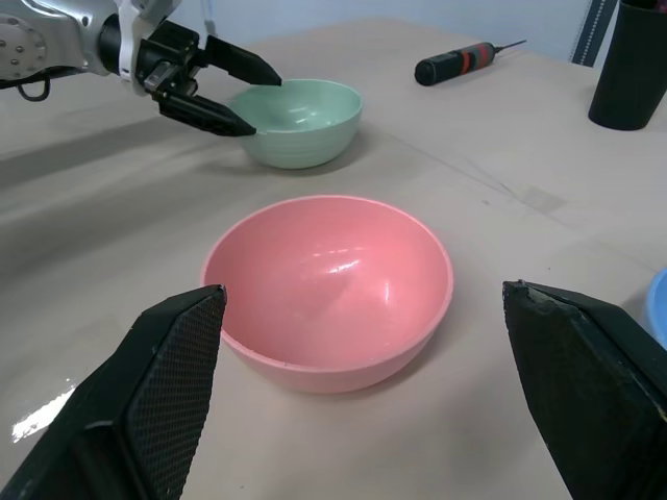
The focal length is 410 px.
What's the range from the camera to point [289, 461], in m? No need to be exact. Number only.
0.19
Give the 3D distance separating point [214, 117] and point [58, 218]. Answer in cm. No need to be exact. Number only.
16
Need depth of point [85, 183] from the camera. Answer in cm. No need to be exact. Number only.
39
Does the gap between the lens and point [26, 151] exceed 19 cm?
Yes.
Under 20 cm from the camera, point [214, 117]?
No.
